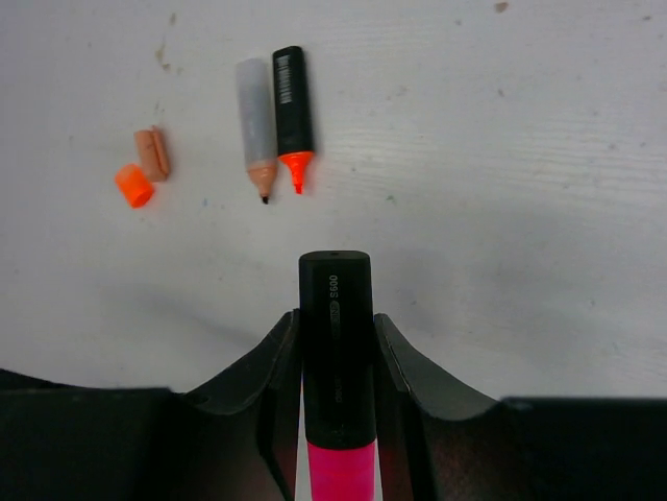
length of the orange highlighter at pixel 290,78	10 cm.
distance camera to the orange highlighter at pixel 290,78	28 cm.
